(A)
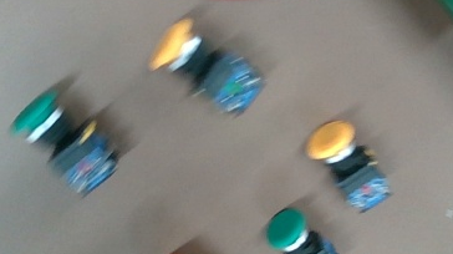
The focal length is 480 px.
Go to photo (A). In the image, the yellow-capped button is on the right.
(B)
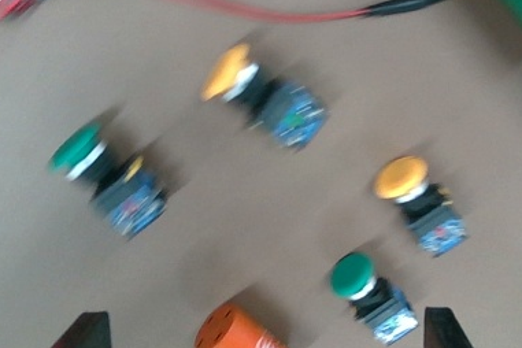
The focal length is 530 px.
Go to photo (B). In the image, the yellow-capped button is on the right.
